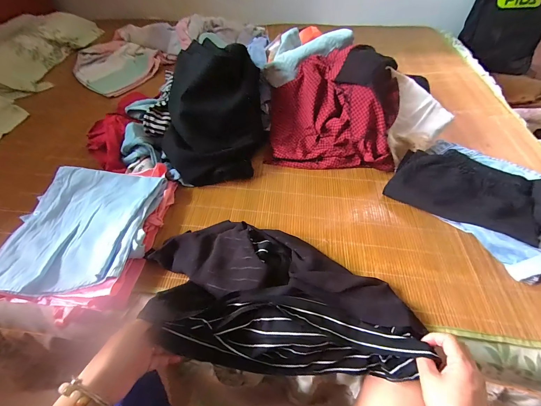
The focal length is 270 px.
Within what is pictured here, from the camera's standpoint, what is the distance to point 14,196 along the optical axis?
730 millimetres

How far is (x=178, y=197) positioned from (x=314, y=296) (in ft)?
1.196

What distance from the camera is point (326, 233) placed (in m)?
0.544

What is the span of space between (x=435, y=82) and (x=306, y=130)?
0.575 meters

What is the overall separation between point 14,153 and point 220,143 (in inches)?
23.47

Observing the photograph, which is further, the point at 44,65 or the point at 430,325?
the point at 44,65

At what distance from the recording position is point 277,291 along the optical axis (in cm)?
42.1

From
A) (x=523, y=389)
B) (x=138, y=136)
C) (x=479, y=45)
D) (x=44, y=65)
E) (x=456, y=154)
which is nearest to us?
(x=523, y=389)

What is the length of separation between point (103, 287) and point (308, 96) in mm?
586

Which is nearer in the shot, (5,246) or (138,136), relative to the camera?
(5,246)

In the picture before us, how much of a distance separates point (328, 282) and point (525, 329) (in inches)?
12.23

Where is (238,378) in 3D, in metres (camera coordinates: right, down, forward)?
(-0.070, 0.386, 0.592)

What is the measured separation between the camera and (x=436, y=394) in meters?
0.326

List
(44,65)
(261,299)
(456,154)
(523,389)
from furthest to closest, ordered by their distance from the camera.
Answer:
(44,65) → (456,154) → (523,389) → (261,299)

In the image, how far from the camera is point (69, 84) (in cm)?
99.3

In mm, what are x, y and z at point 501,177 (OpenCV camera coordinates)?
(476, -53, 557)

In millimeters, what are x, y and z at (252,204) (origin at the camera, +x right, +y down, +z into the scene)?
(-40, 4, 597)

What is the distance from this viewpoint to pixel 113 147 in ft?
2.166

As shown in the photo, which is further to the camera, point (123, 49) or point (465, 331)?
point (123, 49)

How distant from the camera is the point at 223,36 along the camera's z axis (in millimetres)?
1115

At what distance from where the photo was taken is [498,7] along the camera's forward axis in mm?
1171

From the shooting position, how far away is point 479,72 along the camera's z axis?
0.927 m

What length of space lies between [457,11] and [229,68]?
1.716 m
